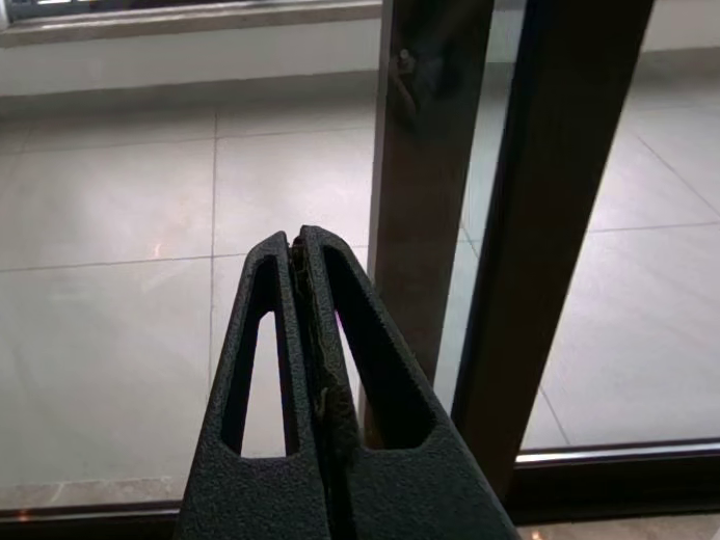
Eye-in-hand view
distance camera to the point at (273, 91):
201 centimeters
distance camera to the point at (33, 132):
181 centimeters
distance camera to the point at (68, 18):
184 centimeters
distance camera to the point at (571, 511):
104 centimeters
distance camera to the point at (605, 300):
143 centimeters
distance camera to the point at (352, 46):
200 centimeters
